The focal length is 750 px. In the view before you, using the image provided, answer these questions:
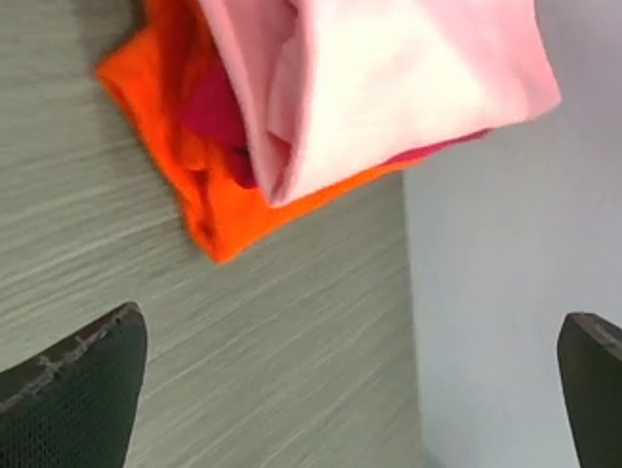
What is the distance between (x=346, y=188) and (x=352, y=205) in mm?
44

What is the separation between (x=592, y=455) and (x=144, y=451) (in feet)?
0.686

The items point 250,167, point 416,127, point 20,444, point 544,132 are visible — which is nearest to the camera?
point 20,444

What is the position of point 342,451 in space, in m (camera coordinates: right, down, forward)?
(0.018, 0.123, 0.423)

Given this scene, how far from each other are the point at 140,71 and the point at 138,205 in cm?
4.9

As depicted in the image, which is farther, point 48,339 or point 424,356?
point 424,356

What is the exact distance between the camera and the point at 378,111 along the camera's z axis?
283 mm

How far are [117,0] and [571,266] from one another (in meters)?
0.332

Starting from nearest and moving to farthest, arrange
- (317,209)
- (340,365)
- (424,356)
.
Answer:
(317,209), (340,365), (424,356)

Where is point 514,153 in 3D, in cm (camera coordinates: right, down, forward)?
(13.2, -5.2, 47.5)

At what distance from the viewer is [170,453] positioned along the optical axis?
0.307 metres

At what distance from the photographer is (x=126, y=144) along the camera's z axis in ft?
0.915

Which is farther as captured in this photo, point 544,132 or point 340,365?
point 544,132

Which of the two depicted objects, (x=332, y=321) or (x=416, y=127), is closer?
(x=416, y=127)

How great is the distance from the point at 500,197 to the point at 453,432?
0.646 feet

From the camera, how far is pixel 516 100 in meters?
0.374

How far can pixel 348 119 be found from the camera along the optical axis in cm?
26.9

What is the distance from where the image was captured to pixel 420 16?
27.8 centimetres

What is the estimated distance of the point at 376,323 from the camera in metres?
0.449

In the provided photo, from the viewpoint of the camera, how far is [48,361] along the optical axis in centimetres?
11.4

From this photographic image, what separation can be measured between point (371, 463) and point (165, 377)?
0.195 meters

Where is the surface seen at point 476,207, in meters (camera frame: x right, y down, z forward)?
(0.112, -0.018, 0.500)

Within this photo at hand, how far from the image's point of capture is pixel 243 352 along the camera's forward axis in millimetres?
344
